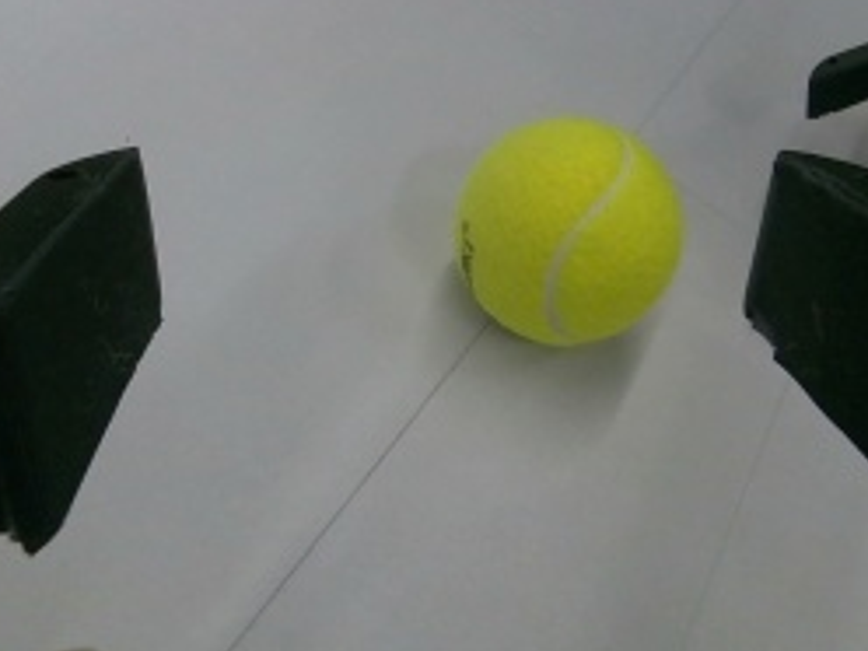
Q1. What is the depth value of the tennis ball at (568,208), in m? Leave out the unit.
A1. 0.198

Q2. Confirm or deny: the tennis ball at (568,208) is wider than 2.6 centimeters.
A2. Yes.

